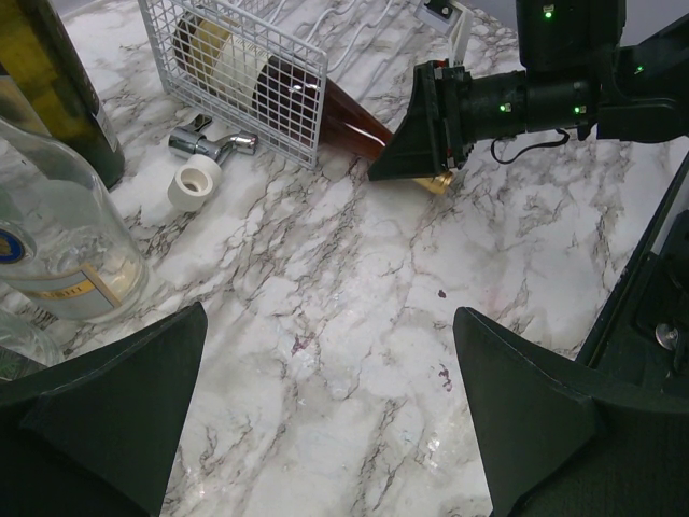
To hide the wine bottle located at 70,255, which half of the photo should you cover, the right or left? left
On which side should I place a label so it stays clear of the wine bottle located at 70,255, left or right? right
